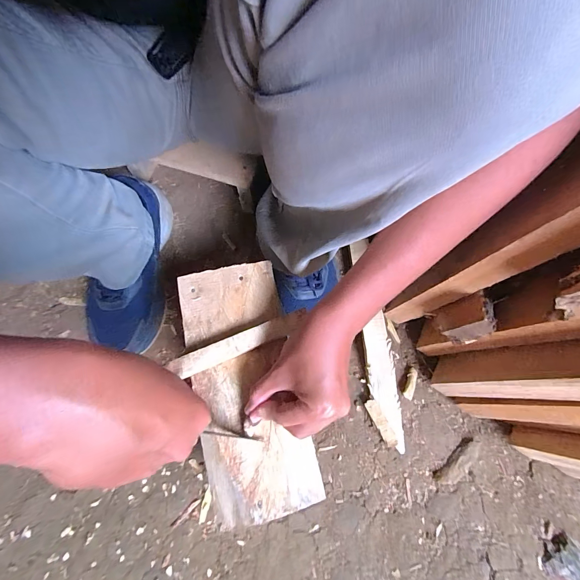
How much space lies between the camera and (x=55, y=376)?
0.474 ft

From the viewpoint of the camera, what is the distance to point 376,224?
0.691ft

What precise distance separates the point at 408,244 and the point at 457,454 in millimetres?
361

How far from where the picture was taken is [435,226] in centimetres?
24.6

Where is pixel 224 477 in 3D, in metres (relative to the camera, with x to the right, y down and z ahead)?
(-0.068, 0.196, 0.325)

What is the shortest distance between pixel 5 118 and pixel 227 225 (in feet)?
1.149

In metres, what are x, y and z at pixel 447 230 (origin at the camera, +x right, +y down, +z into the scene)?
(0.126, -0.047, 0.249)

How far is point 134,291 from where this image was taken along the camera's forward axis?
0.446 metres

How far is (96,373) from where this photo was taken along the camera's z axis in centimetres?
15.9

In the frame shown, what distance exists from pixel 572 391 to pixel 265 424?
29.7 centimetres

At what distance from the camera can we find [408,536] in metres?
0.416

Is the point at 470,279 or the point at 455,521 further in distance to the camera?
the point at 455,521

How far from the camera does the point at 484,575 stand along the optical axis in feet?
1.303

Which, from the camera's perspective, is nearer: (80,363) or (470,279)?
(80,363)

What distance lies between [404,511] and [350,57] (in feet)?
1.694

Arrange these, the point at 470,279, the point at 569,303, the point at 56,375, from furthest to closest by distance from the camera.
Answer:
the point at 470,279
the point at 569,303
the point at 56,375

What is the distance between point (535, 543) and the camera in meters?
0.412

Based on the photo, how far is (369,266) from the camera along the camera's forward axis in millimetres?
273

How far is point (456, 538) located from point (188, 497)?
36.1 cm

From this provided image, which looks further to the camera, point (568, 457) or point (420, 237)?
point (568, 457)

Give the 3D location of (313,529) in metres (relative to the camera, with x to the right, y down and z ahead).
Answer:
(0.032, 0.316, 0.411)

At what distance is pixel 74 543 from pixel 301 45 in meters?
0.575

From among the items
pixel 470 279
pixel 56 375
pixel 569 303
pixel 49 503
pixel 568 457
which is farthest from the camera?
pixel 49 503
